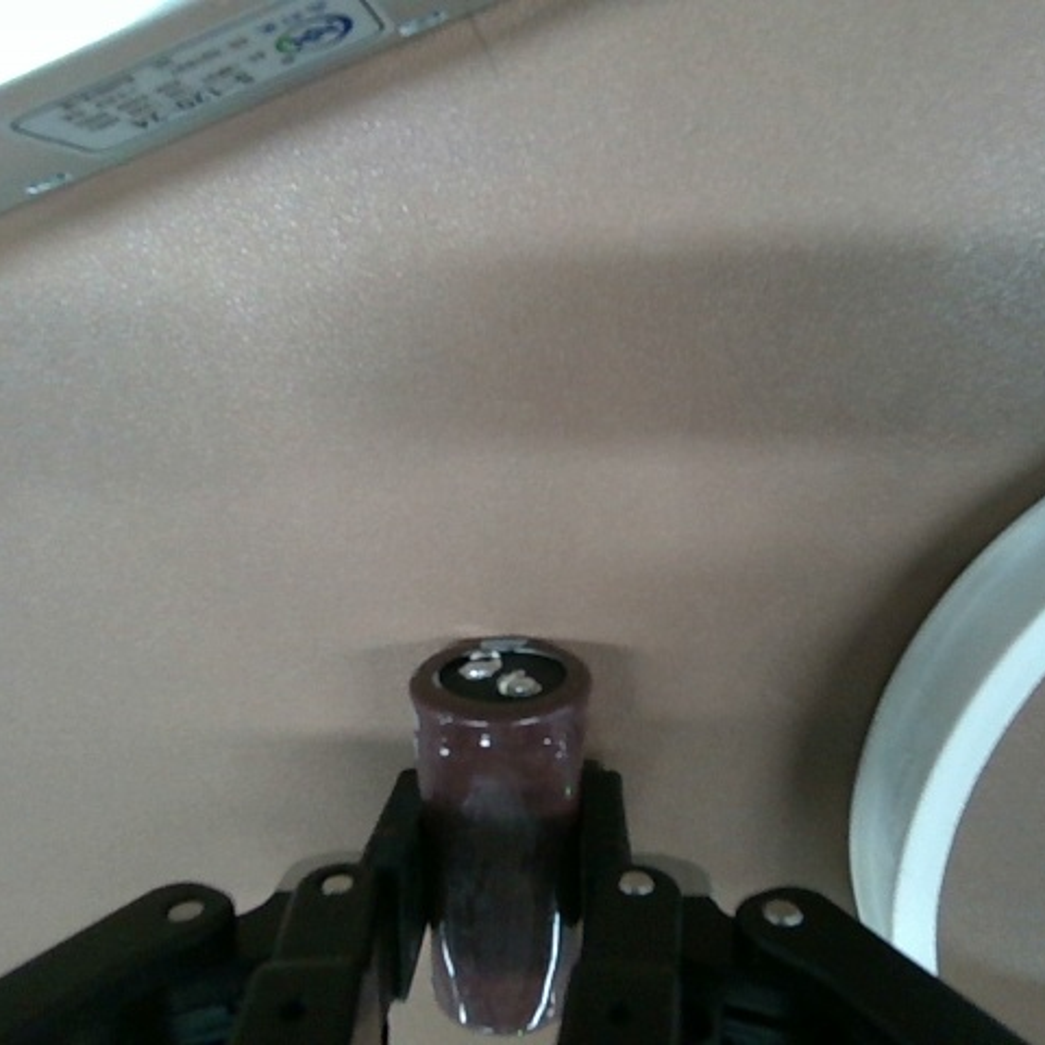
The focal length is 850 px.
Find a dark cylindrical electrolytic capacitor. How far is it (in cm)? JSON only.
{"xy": [501, 702], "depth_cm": 13.4}
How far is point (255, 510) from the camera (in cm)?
14.7
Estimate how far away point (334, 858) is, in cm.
16.7
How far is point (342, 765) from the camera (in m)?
0.161
